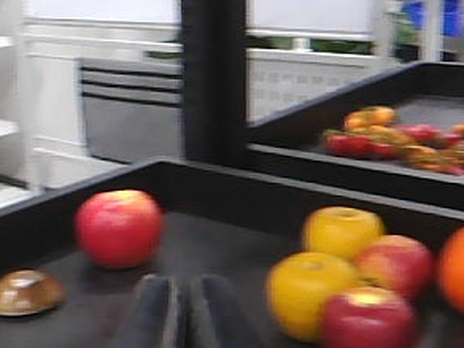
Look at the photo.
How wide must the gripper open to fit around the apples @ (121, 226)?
Something like 9.8 cm.

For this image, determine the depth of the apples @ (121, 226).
Around 85.9 cm.

